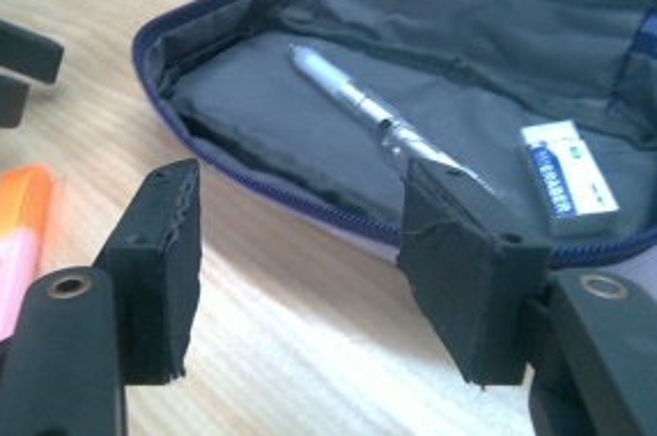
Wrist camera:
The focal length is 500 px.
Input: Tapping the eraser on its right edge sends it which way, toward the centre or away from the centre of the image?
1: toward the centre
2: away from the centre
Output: 1
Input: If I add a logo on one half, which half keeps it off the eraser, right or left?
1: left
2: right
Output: 1
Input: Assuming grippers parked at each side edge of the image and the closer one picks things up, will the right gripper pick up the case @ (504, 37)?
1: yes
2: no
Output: 1
